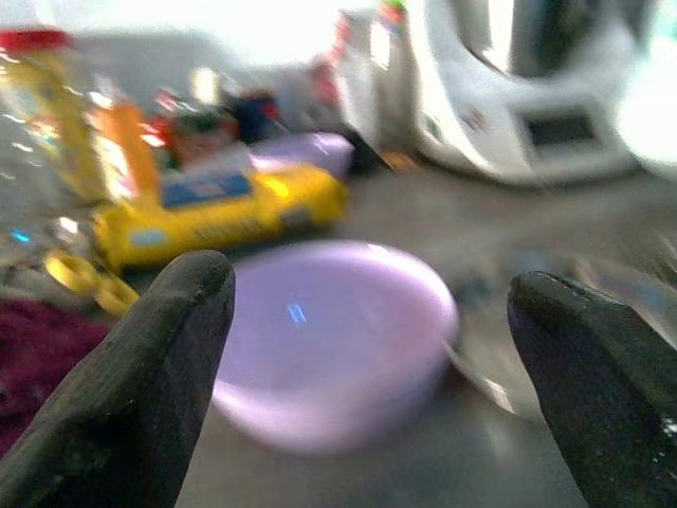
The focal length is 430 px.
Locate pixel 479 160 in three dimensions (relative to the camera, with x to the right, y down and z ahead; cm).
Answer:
(16.6, -10.9, 50.9)

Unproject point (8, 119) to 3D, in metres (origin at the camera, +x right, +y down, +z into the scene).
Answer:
(-0.443, -0.177, 0.566)

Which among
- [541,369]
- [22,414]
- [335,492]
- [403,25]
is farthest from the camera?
[403,25]

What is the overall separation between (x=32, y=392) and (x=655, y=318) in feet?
1.280

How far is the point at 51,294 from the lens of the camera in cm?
33.7

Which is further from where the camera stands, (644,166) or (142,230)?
(644,166)

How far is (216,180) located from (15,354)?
0.245m

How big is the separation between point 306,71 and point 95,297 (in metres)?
0.495

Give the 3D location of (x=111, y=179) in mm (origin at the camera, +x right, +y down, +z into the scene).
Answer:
(-288, -91, 533)

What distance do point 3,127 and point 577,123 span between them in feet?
2.459

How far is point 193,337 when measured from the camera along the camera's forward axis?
0.074 m

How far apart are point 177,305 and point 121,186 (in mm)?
513

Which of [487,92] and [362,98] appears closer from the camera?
[487,92]

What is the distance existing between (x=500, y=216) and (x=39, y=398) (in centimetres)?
44.0

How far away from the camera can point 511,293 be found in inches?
3.98

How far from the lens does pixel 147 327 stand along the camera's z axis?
6.7cm

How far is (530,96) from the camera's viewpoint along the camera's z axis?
21.21 inches

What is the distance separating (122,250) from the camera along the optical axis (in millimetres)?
375

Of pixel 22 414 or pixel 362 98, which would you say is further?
pixel 362 98

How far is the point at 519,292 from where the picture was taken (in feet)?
0.316

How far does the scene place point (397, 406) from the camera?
18.9cm

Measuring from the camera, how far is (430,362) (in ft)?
0.615

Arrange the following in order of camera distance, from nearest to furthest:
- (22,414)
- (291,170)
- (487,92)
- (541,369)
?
(541,369) < (22,414) < (291,170) < (487,92)
